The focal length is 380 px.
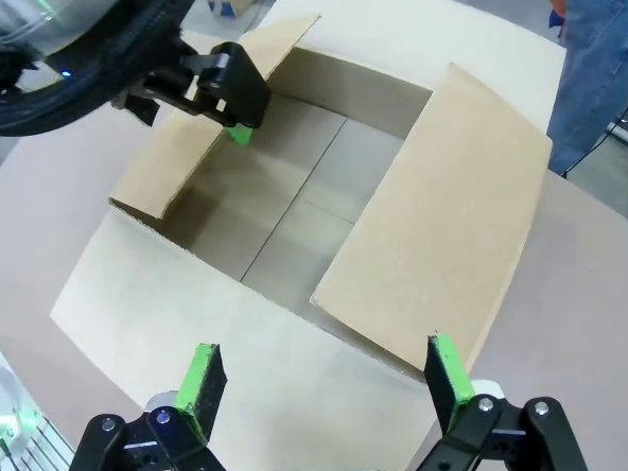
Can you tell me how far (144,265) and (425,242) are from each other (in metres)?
0.231

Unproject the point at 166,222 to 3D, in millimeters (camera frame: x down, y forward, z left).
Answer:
(-16, 436, 176)

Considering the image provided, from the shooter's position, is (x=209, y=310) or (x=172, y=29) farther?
(x=209, y=310)

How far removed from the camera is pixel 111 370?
0.915 feet

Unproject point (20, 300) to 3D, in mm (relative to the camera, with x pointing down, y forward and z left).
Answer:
(92, 427, 414)

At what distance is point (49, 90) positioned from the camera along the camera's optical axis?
128mm

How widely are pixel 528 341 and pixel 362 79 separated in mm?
324

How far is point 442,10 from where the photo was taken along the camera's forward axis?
362 millimetres

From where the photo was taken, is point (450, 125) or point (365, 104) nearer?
point (450, 125)

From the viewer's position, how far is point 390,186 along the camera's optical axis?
267mm

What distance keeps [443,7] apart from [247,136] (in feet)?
0.913

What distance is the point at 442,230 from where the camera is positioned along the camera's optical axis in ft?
0.865

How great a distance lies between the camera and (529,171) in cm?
28.6

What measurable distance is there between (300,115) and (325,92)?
47 millimetres

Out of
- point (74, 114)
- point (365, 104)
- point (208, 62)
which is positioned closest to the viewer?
point (74, 114)

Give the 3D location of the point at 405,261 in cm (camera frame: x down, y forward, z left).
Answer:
(1.7, 25.5, -6.2)

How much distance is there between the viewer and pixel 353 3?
388 millimetres

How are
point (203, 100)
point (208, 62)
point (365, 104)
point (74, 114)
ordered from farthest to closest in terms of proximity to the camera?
point (365, 104)
point (203, 100)
point (208, 62)
point (74, 114)

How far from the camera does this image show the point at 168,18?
0.454 ft

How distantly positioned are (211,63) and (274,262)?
0.244 metres

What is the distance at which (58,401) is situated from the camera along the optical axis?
369mm

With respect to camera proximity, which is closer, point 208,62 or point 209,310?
point 208,62

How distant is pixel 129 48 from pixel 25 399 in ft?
2.237
